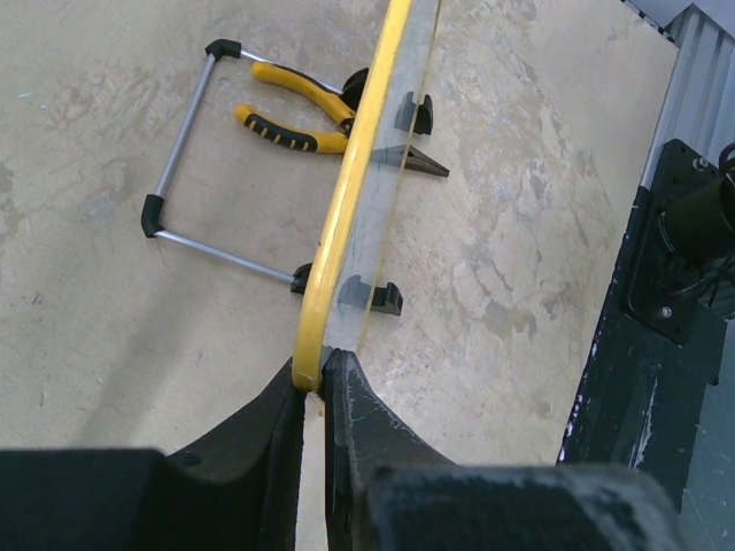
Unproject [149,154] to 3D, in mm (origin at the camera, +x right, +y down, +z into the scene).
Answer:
(-140, -78, 311)

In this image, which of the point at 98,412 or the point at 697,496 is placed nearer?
the point at 98,412

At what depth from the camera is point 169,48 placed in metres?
0.33

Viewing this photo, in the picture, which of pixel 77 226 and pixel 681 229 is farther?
pixel 681 229

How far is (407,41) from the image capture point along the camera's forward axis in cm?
13.2

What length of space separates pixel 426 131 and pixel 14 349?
31.0cm

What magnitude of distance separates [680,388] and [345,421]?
1.381ft

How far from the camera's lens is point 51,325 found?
0.874ft

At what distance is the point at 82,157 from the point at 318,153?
0.502 feet

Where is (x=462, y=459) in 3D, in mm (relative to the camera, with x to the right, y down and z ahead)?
(64, 125, 335)

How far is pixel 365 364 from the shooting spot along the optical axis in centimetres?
32.7

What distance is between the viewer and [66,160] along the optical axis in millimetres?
291

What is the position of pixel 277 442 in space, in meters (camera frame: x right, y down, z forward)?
(-0.015, 0.028, 0.083)

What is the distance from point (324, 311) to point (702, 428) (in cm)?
43.6

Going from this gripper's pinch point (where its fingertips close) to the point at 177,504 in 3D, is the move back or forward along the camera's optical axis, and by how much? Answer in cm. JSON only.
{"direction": "back", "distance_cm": 11.2}

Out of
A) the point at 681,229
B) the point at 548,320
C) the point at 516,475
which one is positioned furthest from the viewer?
the point at 681,229

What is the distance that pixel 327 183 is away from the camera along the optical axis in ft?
1.15

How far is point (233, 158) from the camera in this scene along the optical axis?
33.0 centimetres

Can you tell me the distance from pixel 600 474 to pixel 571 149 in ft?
1.52

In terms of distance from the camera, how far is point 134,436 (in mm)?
267

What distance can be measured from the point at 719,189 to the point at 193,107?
402 mm

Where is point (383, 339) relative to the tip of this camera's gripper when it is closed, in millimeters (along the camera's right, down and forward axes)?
(24, 18, 189)

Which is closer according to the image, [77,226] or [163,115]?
[77,226]

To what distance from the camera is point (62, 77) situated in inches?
11.95

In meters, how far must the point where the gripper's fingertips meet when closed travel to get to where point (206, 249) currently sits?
0.19

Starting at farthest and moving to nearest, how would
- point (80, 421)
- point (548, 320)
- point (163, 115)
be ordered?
point (548, 320), point (163, 115), point (80, 421)

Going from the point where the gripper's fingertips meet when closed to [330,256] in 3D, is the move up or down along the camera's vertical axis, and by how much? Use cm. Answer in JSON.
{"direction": "up", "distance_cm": 2.9}
